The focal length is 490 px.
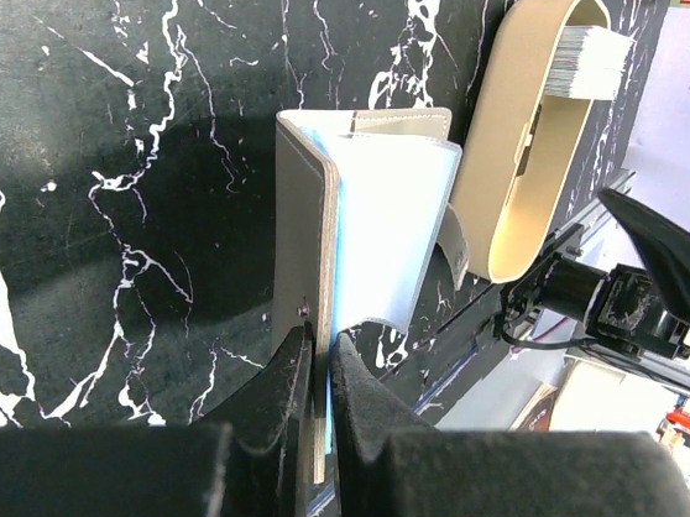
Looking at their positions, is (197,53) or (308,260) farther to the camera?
(197,53)

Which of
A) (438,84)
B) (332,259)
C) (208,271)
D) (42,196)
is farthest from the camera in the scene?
(438,84)

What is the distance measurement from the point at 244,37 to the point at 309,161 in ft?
0.291

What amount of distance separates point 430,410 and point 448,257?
17.5 centimetres

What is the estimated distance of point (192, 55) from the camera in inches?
6.67

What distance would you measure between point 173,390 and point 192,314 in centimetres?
3.7

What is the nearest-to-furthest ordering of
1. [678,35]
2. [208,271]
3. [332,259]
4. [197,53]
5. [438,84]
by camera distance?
[332,259], [197,53], [208,271], [438,84], [678,35]

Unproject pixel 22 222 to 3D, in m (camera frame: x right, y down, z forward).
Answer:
(-0.099, -0.011, 0.145)

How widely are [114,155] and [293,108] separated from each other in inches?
3.19

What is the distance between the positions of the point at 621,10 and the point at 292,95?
420 millimetres

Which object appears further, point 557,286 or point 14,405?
point 557,286

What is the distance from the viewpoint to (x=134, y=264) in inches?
7.02

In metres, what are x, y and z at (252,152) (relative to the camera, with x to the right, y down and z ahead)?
(-0.039, -0.044, 0.203)

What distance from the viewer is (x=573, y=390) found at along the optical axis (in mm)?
895

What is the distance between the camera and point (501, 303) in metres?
0.506

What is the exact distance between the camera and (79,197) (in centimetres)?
15.6

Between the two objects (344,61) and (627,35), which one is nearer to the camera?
(344,61)

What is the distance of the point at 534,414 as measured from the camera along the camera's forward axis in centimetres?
77.9

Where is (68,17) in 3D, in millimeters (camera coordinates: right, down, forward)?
(-79, -69, 137)

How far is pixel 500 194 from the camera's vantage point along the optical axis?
1.009ft

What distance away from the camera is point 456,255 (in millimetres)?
339

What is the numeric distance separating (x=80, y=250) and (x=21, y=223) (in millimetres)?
21

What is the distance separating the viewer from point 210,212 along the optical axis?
0.646ft
